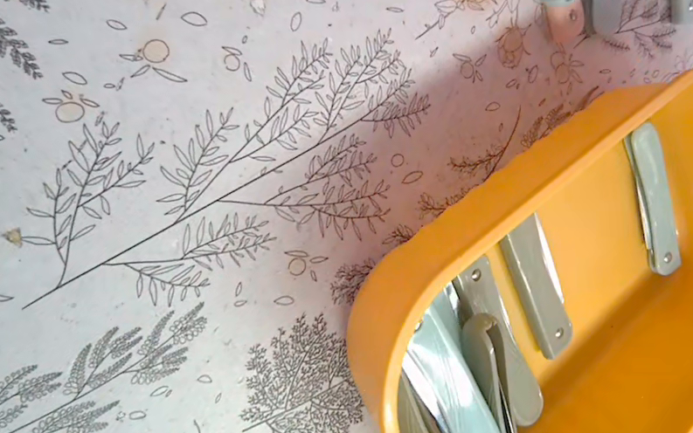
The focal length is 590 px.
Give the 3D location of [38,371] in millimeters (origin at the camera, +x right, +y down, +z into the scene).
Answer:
(-102, 47, 235)

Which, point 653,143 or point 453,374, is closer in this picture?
point 453,374

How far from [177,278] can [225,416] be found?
0.192ft

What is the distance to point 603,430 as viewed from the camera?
310 mm

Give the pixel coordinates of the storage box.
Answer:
(643, 394)

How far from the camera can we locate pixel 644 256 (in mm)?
347

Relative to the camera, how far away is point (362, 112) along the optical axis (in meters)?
0.26

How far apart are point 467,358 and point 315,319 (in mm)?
70

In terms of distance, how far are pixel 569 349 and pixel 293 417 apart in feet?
0.53

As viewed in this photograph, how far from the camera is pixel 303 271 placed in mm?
265

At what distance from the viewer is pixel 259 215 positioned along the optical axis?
0.25 metres

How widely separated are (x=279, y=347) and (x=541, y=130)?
0.538 feet

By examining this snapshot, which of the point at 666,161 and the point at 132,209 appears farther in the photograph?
the point at 666,161

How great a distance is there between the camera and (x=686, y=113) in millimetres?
307

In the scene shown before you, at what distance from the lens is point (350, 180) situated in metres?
0.27

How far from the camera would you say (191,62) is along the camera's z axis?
0.761ft

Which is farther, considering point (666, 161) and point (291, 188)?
point (666, 161)

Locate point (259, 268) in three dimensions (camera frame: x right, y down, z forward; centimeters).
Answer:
(-3.3, 1.8, 25.7)
